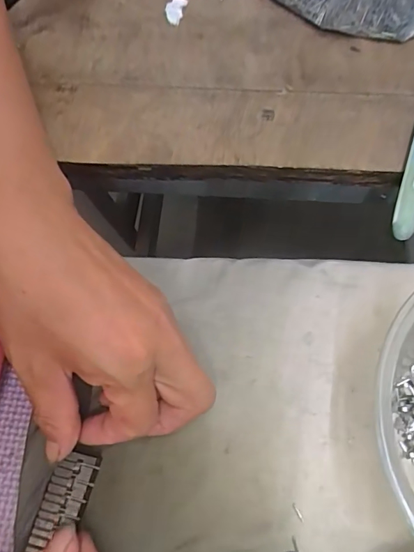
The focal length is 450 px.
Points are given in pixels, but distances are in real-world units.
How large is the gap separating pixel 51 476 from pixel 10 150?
15.1 centimetres

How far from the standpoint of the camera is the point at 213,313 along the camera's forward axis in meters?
0.247

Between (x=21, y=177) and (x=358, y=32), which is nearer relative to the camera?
(x=21, y=177)

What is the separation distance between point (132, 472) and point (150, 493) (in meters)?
0.014

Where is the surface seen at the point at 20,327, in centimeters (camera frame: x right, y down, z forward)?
(-7.4, 2.1, 18.5)

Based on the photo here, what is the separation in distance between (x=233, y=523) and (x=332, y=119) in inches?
8.79

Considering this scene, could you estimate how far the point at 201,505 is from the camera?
0.207 metres

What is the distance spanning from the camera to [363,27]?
0.889 ft

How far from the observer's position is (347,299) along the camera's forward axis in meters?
0.249

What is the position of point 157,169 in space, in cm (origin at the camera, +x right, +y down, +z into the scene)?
(-2.7, -5.9, 26.4)

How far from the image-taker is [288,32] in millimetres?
281

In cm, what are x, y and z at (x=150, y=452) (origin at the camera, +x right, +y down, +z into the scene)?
(-2.8, 9.0, 22.1)

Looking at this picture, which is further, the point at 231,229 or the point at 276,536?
the point at 231,229

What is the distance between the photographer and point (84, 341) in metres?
0.174

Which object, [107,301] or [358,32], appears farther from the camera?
[358,32]

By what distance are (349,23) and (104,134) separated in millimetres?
158

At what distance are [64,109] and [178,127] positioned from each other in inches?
2.74

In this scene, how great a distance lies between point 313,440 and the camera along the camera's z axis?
0.214 metres

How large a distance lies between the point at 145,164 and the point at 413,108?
0.153 meters

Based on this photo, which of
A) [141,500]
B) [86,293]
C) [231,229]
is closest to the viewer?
[86,293]

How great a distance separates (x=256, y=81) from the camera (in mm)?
272

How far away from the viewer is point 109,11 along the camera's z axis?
1.025ft

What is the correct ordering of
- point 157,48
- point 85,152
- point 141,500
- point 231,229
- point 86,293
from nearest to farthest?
point 86,293 < point 141,500 < point 85,152 < point 157,48 < point 231,229
